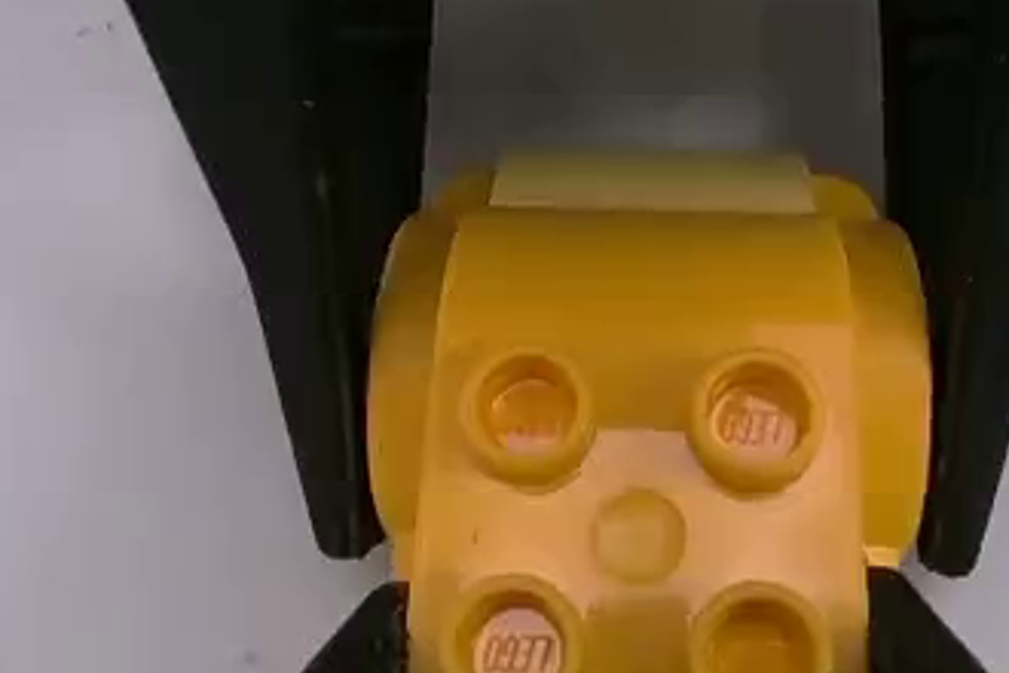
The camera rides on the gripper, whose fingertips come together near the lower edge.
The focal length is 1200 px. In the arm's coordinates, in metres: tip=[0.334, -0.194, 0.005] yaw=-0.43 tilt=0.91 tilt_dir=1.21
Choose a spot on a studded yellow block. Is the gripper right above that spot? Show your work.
Studded yellow block: at (649, 399)
Going straight down, the gripper lands at: (637, 643)
Gap right in the image ≈ 0.002 m
Gap up in the image ≈ 0.015 m
Image right, in the arm's axes = (cos(yaw), sin(yaw)) = (cos(-0.43), sin(-0.43)) = (0.909, -0.417)
Image up, in the arm's axes = (-sin(yaw), cos(yaw)) = (0.417, 0.909)
Move = gap right × image right + gap up × image up = 0.002 × (0.909, -0.417) + 0.015 × (0.417, 0.909) = (0.008, 0.013) m
New position = tip + move = (0.334, -0.194) + (0.008, 0.013) = (0.342, -0.181) m
Length of the move = √(0.008² + 0.013²) = 0.015 m
Lined up (within 0.02 m)? 0.015 < 0.02, so yes
